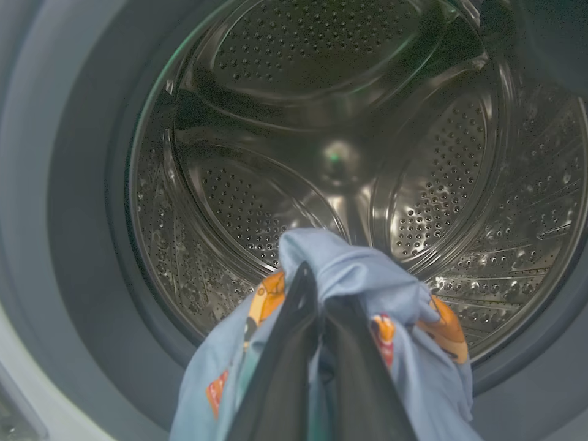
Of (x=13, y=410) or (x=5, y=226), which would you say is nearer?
(x=5, y=226)

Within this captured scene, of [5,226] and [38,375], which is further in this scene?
[38,375]

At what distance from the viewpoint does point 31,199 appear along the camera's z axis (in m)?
0.10

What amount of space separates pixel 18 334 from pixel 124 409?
65 mm

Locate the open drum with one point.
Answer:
(428, 183)

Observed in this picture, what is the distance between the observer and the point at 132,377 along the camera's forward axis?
0.17 metres

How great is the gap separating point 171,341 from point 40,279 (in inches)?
4.55

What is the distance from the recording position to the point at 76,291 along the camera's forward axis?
129 millimetres

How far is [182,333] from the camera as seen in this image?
22.9 centimetres

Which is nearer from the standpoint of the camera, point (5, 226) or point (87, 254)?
point (5, 226)

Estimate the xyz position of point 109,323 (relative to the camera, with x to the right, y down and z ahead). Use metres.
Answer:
(-0.088, 0.049, 0.155)

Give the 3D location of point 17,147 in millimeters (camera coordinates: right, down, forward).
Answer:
(-77, -20, 89)

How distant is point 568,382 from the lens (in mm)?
167

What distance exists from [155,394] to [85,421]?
40 mm

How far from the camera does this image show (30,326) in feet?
0.38

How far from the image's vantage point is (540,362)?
0.639 feet

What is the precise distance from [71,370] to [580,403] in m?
0.26

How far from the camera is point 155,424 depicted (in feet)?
0.55
